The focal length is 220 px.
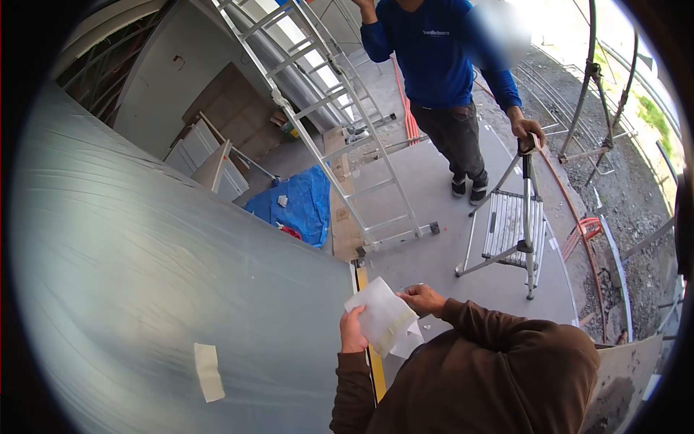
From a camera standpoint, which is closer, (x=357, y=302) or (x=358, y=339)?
(x=358, y=339)

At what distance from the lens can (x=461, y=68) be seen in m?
0.637

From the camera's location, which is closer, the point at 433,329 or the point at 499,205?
the point at 499,205

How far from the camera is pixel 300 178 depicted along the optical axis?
2.366 m

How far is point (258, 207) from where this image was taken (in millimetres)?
2449

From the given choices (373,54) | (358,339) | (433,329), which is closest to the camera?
(358,339)

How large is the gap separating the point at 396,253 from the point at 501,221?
80.5 centimetres

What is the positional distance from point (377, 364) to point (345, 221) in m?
1.135

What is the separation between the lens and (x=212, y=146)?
2263mm

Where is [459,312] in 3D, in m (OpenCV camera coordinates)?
(0.223, 0.186, 0.405)

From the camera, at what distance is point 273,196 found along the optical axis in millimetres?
2393

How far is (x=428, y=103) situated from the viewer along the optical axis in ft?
2.751

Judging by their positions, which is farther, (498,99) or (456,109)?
(456,109)

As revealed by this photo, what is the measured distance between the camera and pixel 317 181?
2.197m

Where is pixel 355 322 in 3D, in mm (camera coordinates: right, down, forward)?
(4, 229, 481)

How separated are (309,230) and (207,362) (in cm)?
153.9

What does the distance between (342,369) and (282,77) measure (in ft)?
7.418

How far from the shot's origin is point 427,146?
1.692m

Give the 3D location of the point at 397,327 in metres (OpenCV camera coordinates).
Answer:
(0.094, 0.221, 0.433)

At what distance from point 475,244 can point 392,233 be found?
0.576 m

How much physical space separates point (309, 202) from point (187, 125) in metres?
2.438

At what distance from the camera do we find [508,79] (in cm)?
44.0

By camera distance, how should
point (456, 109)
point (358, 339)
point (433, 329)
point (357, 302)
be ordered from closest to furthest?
1. point (358, 339)
2. point (357, 302)
3. point (456, 109)
4. point (433, 329)
